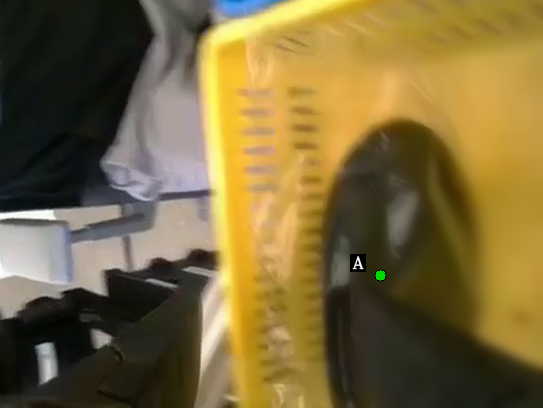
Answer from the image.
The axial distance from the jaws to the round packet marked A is 0.03 m.
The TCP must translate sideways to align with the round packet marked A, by 0.03 m right.
